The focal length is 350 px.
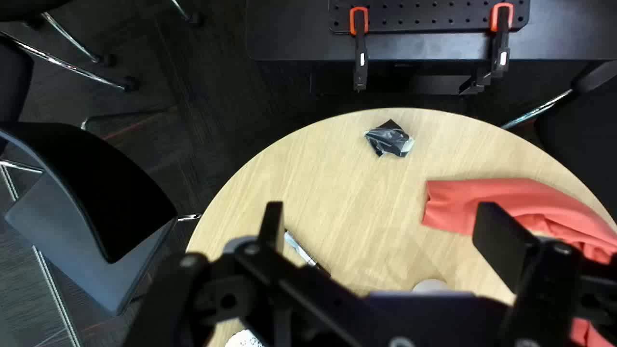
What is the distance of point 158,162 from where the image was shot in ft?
4.75

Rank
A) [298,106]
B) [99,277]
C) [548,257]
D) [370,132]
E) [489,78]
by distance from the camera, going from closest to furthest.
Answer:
[548,257], [489,78], [370,132], [99,277], [298,106]

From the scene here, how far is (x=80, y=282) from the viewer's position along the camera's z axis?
0.98m

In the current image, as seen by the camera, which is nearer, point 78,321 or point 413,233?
point 413,233

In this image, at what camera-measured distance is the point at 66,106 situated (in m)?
1.48

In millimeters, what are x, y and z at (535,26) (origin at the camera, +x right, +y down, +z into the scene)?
(342, -227, 541)

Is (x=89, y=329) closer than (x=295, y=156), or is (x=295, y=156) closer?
(x=295, y=156)

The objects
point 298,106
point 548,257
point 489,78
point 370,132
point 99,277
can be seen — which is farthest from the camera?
point 298,106

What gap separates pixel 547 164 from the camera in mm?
645

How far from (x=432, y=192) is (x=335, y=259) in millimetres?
229

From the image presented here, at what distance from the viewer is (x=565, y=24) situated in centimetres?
53.7

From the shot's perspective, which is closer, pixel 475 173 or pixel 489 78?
pixel 489 78

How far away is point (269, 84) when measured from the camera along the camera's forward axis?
4.508ft

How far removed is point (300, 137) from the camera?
0.69 meters

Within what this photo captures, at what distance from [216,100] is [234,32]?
27.2 cm

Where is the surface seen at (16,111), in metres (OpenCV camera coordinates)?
(-0.825, -0.177, 0.992)

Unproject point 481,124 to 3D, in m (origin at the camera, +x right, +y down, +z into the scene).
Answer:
(0.314, -0.093, 0.653)

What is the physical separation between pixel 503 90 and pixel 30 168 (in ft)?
5.67

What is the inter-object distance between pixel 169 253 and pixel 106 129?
0.57 metres

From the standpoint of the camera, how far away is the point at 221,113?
4.610 ft

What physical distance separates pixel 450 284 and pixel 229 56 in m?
1.14

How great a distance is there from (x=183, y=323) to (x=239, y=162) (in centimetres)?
135.9

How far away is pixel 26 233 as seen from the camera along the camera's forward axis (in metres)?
0.99
